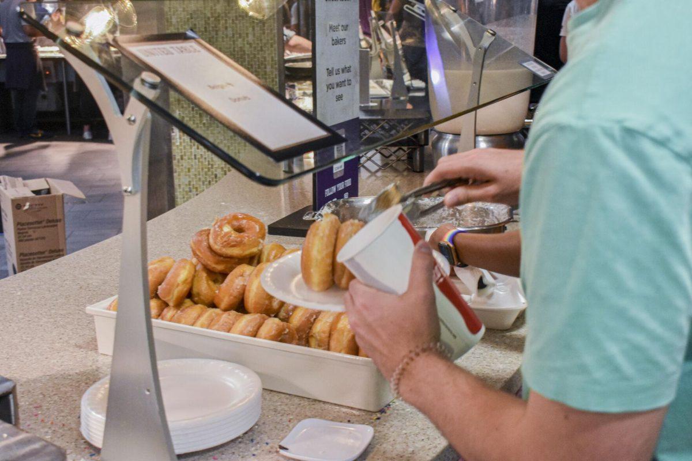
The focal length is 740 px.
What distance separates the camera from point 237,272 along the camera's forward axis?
1.33 meters

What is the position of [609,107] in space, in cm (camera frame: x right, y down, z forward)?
(19, -9, 54)

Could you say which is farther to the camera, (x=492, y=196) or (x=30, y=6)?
(x=492, y=196)

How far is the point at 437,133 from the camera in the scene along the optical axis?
8.01 feet

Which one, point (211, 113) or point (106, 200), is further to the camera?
point (106, 200)

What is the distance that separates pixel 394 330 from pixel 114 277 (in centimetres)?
105

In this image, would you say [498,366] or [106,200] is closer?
[498,366]

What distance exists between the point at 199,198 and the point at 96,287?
2.61ft

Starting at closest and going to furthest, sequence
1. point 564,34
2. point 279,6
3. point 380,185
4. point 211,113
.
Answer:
1. point 211,113
2. point 279,6
3. point 380,185
4. point 564,34

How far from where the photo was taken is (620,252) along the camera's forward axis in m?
0.54

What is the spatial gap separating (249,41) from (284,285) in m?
0.35

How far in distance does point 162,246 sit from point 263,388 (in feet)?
2.51

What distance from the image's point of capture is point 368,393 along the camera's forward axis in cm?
111

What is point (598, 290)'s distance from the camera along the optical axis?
548 millimetres

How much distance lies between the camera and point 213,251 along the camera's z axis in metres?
1.37

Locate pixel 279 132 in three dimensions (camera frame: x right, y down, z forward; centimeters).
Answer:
(-7, -10, 78)

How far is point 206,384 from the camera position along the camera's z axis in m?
1.12

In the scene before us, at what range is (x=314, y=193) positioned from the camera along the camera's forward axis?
2.05 metres

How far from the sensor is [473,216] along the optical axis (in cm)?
169

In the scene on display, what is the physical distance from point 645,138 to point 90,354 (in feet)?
3.48

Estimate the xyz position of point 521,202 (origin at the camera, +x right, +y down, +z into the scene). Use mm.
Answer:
(150, -24, 638)

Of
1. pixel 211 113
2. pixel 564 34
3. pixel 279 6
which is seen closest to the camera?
pixel 211 113

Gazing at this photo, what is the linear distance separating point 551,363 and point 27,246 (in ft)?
8.14
